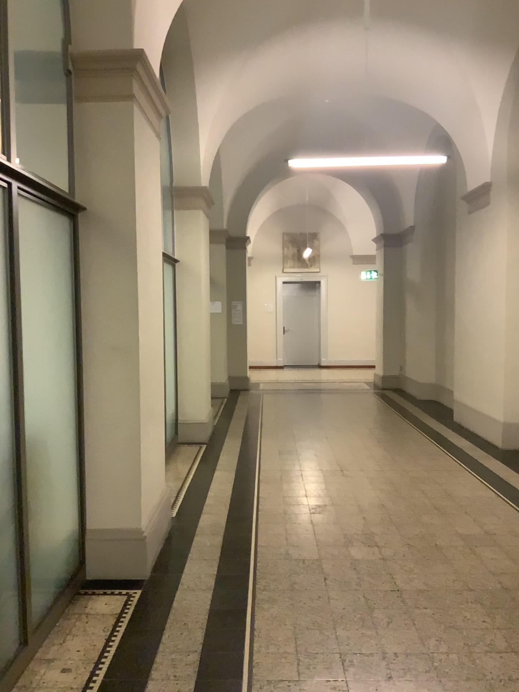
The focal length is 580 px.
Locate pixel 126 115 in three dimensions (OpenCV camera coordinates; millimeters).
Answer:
(-779, -1352, 3371)

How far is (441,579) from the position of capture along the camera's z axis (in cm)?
335

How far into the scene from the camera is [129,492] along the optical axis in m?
3.48

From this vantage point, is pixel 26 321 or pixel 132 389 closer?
pixel 26 321

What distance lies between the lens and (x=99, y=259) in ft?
11.1

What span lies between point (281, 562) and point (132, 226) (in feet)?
7.37

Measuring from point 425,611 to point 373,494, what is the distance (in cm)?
180

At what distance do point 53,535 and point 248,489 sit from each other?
6.95 ft

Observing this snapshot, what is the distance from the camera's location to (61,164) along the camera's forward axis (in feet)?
11.1

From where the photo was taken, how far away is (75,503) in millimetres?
3460

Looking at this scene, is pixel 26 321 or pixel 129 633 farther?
pixel 129 633

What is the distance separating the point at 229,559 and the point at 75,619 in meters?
1.01

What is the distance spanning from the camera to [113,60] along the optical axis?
128 inches

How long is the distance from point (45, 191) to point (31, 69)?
0.99 meters

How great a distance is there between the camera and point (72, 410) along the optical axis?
350 cm

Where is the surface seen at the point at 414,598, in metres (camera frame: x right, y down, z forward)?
(0.83, 1.36, 3.14)

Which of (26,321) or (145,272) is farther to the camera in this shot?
(145,272)

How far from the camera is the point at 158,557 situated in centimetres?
367

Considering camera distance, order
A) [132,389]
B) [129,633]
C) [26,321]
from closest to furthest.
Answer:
[26,321] < [129,633] < [132,389]

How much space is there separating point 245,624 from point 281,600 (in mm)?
300

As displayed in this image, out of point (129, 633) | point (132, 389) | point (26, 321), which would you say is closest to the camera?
point (26, 321)

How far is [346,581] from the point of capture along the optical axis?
3.32 metres

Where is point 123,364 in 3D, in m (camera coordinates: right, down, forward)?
(-0.82, 0.11, 3.48)
